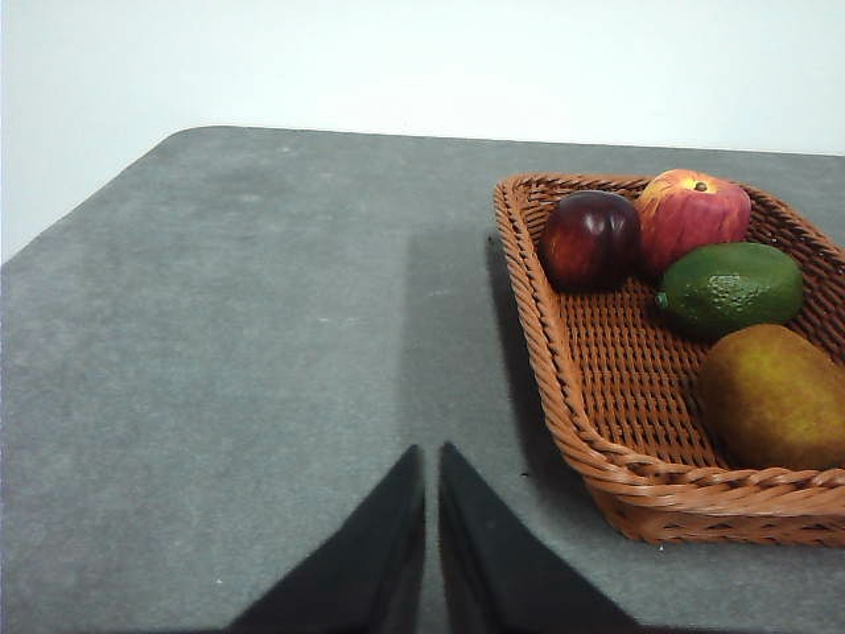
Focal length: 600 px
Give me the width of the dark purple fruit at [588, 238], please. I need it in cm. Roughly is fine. About 6cm across.
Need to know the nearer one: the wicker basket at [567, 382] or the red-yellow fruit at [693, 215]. The wicker basket.
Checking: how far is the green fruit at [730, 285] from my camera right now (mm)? About 323mm.
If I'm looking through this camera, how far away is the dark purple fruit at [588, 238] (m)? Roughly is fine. The depth is 0.36m.
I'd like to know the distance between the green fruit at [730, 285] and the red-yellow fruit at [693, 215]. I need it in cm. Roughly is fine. I'd say 6cm.
